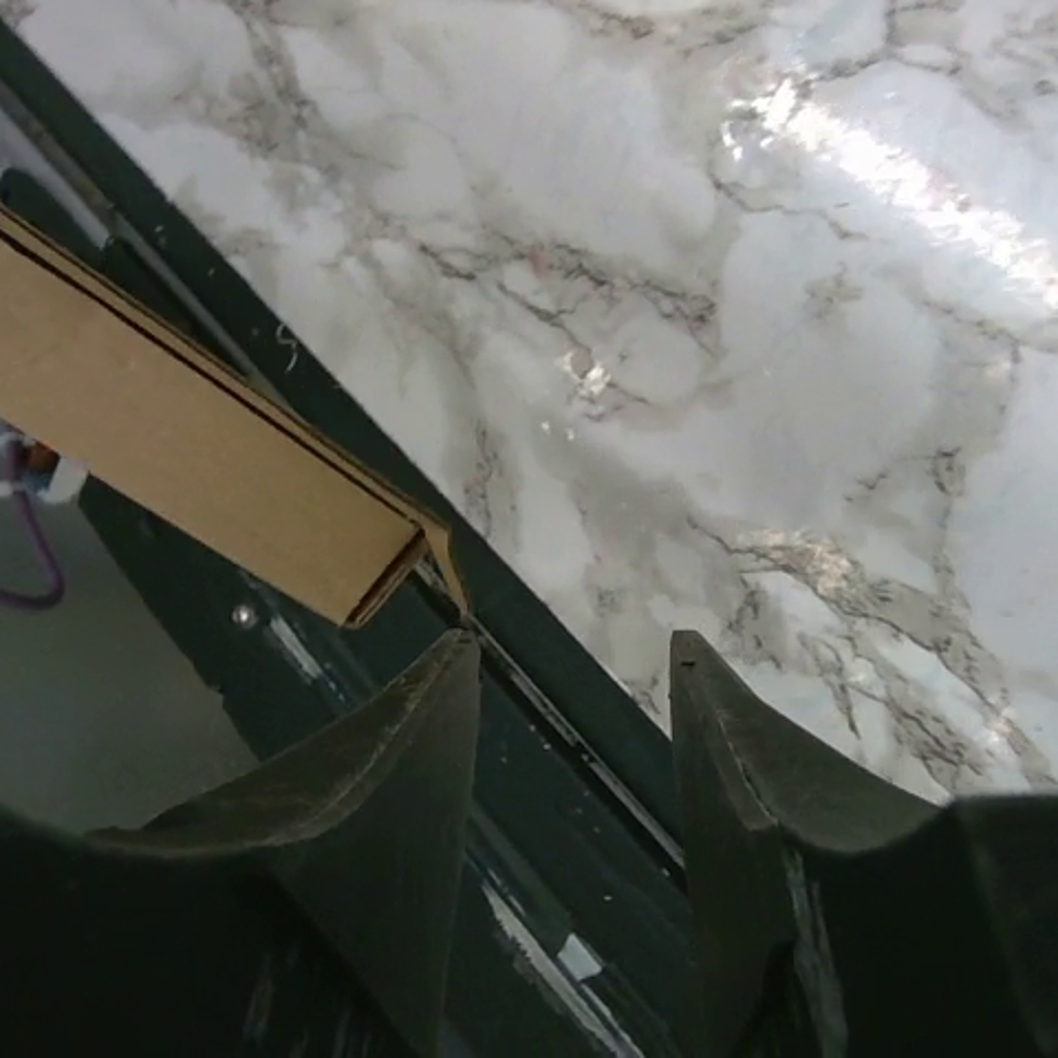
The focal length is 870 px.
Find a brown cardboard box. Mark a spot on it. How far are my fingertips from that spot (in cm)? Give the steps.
Where the fingertips would meet: at (572, 648), depth ≈ 14.9 cm
Brown cardboard box: at (20, 329), depth ≈ 13.3 cm
Ahead = object depth − fingertip depth = 13.3 − 14.9 = -1.6 cm
Right of the fingertips ≈ -8.5 cm
Down from the fingertips ≈ -5.1 cm
Total distance = √(ahead² + right² + down²) = √((-1.6)² + (-8.5)² + (-5.1)²) = 10.0 cm
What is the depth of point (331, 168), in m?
0.350
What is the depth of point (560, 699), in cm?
31.3
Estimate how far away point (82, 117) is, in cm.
43.5
